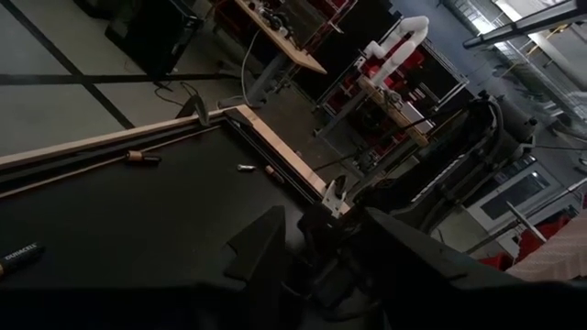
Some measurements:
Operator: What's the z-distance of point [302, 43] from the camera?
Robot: Roughly 287.7 centimeters from the viewpoint.
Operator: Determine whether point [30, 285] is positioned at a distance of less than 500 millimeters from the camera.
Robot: yes
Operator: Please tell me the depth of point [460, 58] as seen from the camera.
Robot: The depth is 413.2 centimeters.
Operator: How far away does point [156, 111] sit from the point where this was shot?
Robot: Close to 198.1 centimeters.
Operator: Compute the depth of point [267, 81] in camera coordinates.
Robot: Depth: 295.8 centimeters.
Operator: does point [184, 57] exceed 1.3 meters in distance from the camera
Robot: yes
